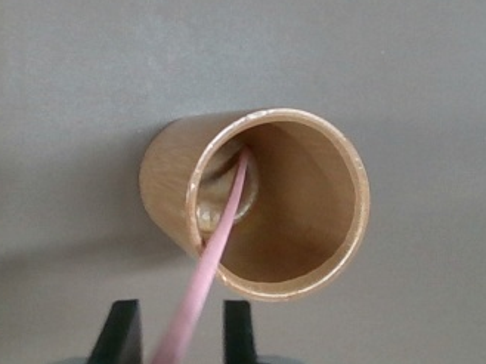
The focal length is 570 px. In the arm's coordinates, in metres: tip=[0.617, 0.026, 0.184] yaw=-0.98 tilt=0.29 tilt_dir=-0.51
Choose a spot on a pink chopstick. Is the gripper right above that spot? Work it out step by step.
Pink chopstick: at (192, 315)
Where the gripper would land: (181, 332)
Error right in the picture ≈ 0.003 m
Error up in the picture ≈ 0.005 m
Picture right, in the arm's axes = (cos(yaw), sin(yaw)) = (cos(-0.98), sin(-0.98)) = (0.557, -0.830)
Picture up, in the arm's axes = (-sin(yaw), cos(yaw)) = (0.830, 0.557)
Move = error right * picture right + error up * picture up = 0.003 * (0.557, -0.830) + 0.005 * (0.830, 0.557) = (0.006, 0.000) m
Goal = tip + move = (0.617, 0.026) + (0.006, 0.000) = (0.623, 0.026) m
Length of the move = sqrt(0.006^2 + 0.000^2) = 0.006 m
Lined up (within 0.02 m)? 0.006 < 0.02, so yes
